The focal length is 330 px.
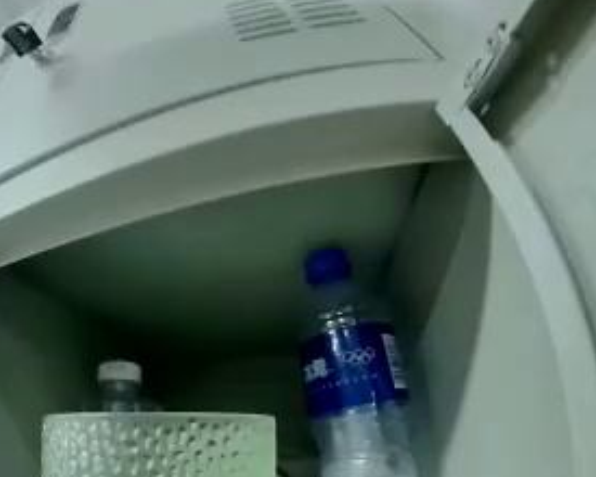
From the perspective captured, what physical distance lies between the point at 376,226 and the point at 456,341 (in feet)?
0.31

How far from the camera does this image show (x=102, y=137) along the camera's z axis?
14.2 centimetres

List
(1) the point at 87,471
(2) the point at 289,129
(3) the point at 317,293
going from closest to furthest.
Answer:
(1) the point at 87,471 < (2) the point at 289,129 < (3) the point at 317,293

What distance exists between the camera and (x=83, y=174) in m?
0.13

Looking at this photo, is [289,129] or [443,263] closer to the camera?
[289,129]

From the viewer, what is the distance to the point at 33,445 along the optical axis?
14.3 centimetres

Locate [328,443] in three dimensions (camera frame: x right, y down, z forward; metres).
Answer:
(0.027, 0.119, 0.182)

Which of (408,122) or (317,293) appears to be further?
(317,293)

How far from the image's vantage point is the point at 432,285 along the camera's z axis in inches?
8.04

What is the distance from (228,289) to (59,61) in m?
0.22

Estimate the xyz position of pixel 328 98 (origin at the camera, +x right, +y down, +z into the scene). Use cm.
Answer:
(1.4, -5.6, 14.2)

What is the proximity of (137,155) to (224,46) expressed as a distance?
0.270ft

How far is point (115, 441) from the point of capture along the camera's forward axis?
0.05 m

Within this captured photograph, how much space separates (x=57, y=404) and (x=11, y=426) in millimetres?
51

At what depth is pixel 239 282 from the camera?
0.26 metres

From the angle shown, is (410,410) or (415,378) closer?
(410,410)

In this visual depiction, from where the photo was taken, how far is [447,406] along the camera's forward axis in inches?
7.02

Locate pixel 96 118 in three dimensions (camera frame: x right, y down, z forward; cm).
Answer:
(-9.4, -6.8, 15.0)

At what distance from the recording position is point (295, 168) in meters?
0.15

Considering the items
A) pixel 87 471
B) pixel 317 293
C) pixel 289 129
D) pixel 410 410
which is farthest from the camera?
pixel 317 293

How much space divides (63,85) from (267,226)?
162 mm

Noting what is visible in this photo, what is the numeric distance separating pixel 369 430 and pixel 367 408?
0.041 feet

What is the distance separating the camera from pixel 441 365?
0.19 m
